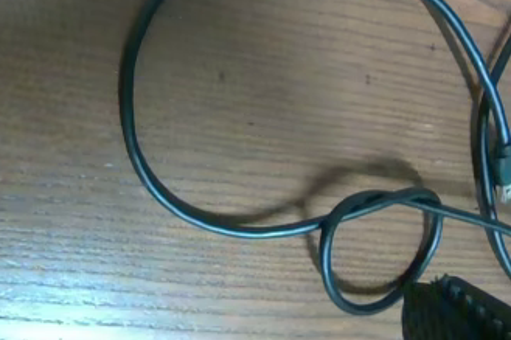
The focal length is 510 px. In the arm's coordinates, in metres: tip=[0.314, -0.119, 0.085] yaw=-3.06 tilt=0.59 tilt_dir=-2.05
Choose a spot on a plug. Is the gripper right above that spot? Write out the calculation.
Plug: pixel (510, 160)
Where the gripper would land: (108, 233)
Gap right in the image: about 0.179 m
Gap up in the image: about 0.027 m
Image right, in the arm's axes = (cos(yaw), sin(yaw)) = (cos(-3.06), sin(-3.06)) = (-0.997, -0.082)
Image up, in the arm's axes = (-sin(yaw), cos(yaw)) = (0.082, -0.997)
Move = gap right * image right + gap up * image up = 0.179 * (-0.997, -0.082) + 0.027 * (0.082, -0.997) = (-0.176, -0.042) m
New position = tip + move = (0.314, -0.119) + (-0.176, -0.042) = (0.138, -0.161) m
Length of the move = sqrt((-0.176)^2 + (-0.042)^2) = 0.181 m
Lined up (within 0.02 m)? 0.181 >= 0.02, so no
